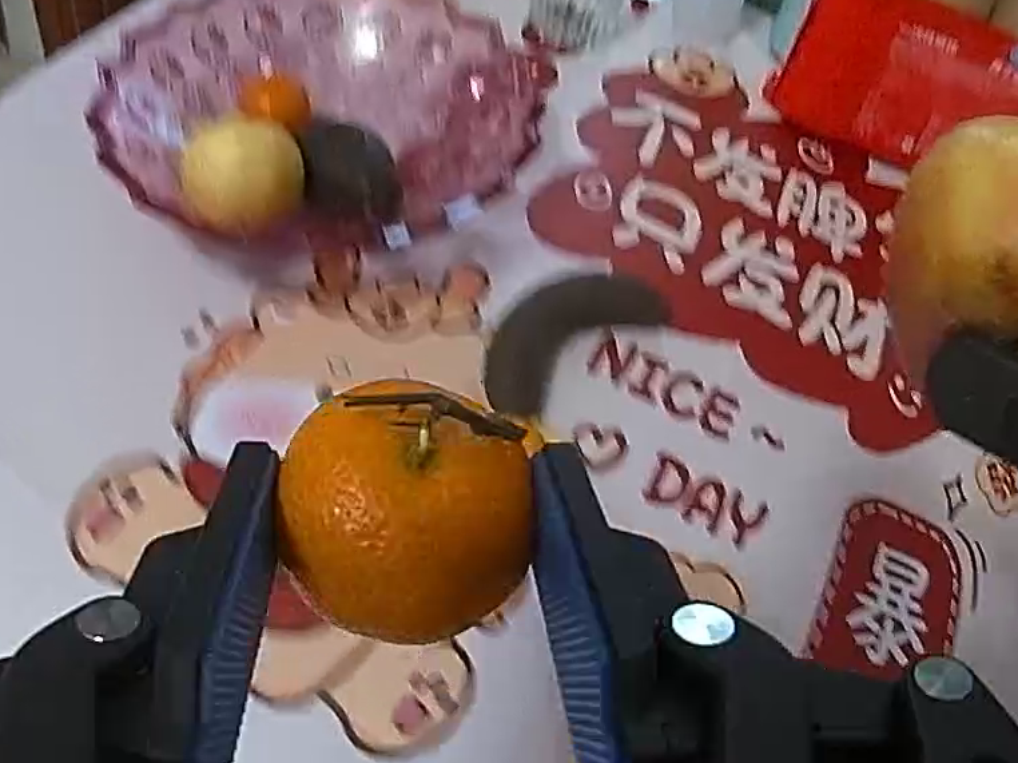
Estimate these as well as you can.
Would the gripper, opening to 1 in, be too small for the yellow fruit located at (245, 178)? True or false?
True

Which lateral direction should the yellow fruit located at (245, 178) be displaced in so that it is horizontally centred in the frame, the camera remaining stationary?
right

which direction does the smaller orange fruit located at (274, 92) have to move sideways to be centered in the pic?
right

